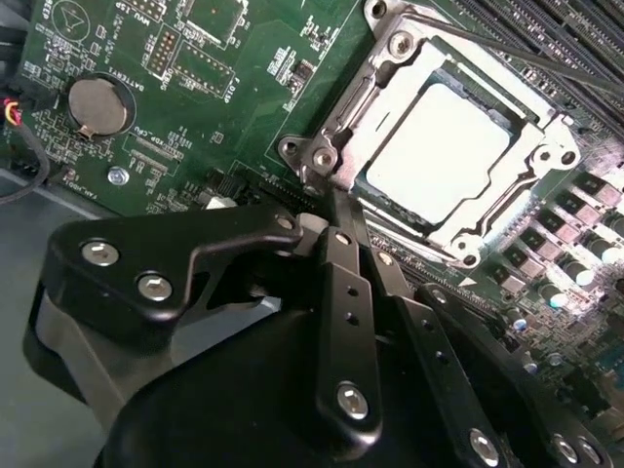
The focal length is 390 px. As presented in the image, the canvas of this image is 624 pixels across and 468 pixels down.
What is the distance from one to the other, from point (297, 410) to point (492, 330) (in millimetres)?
154

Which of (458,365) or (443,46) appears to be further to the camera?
(443,46)

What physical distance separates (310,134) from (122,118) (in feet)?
0.228

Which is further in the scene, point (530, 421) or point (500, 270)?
point (500, 270)

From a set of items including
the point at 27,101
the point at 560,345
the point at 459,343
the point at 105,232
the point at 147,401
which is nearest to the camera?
the point at 147,401

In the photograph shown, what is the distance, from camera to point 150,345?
6.9 cm

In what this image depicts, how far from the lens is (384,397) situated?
0.246ft

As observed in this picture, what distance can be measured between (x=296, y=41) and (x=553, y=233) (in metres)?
0.131

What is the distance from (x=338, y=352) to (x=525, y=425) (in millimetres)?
47

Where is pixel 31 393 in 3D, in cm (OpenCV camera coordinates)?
(-15.5, 9.0, 21.2)

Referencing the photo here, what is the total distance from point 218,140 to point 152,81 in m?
0.031

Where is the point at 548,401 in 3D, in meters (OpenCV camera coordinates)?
(0.055, 0.039, 0.089)

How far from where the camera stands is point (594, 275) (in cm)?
17.2

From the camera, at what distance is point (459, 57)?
0.135m

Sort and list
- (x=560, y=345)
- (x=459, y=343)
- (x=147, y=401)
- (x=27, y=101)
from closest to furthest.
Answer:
(x=147, y=401) → (x=459, y=343) → (x=27, y=101) → (x=560, y=345)

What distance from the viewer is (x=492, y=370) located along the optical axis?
0.095 m

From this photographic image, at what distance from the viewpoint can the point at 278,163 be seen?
155mm

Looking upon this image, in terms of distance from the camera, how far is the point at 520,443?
0.266ft

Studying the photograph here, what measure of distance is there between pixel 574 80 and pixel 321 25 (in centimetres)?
9.4

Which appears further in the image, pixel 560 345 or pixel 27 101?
pixel 560 345

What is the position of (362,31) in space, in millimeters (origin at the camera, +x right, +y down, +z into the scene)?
(18, -69, 133)

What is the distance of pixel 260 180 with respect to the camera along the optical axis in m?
0.155

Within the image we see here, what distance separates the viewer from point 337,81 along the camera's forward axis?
0.461 feet
